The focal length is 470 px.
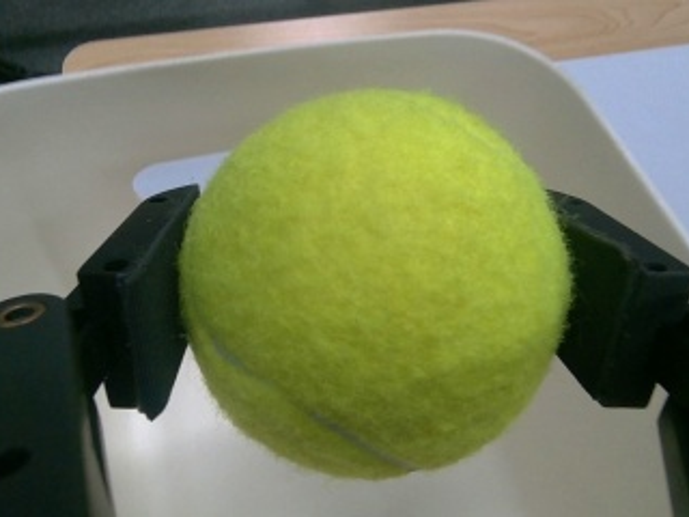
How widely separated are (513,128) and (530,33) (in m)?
0.311

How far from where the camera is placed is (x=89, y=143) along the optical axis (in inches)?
5.40

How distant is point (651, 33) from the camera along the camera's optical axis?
0.418m

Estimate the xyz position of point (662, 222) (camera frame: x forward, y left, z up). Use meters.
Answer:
(0.115, -0.077, 0.009)

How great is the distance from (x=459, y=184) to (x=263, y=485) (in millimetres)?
193

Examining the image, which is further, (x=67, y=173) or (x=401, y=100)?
(x=67, y=173)

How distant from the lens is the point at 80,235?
16.2 centimetres

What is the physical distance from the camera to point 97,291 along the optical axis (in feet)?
0.239

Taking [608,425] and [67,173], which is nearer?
[67,173]

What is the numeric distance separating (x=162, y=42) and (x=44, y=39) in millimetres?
1212

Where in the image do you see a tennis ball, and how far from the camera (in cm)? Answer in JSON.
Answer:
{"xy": [373, 283], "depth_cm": 5.0}

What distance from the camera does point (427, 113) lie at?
0.061 metres

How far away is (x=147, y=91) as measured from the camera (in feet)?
0.428

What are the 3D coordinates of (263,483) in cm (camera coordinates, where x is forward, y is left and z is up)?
(20.6, 3.6, -10.0)

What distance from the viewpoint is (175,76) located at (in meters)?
0.129

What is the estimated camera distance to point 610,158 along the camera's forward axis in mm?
124

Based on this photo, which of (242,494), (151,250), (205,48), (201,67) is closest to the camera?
(151,250)

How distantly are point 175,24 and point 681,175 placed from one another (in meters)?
1.374
